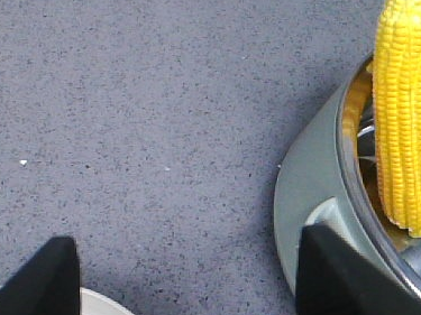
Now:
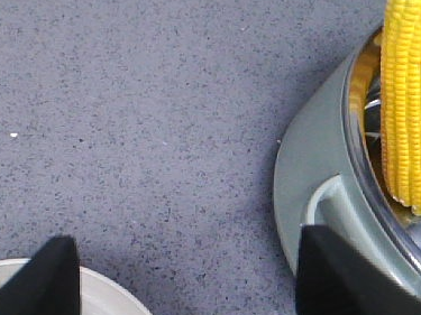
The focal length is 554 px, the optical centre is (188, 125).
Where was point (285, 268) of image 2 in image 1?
[286, 290]
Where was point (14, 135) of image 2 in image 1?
[23, 162]
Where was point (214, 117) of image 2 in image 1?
[216, 143]
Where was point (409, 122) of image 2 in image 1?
[401, 146]
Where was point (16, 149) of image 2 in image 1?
[25, 176]
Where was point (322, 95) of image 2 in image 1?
[318, 121]
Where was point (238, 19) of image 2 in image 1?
[239, 48]
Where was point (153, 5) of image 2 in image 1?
[156, 36]
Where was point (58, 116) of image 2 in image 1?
[66, 143]
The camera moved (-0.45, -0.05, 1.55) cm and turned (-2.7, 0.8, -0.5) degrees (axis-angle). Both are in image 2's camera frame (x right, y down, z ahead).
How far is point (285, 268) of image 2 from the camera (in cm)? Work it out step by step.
Match in image 1: (286, 290)
Lens distortion: small
Corrected for the turn = (286, 290) rotated by (2.7, -0.8, 0.5) degrees = (276, 262)
Shift in x = 276 − 285 = -9 px, too small to triangulate
Depth by eye ≈ 40.3 cm
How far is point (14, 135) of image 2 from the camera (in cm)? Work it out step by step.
Match in image 1: (23, 162)
Lens distortion: small
Corrected for the turn = (23, 162) rotated by (2.7, -0.8, 0.5) degrees = (15, 134)
Shift in x = 15 − 14 = 1 px, too small to triangulate
Depth by eye ≈ 41.3 cm
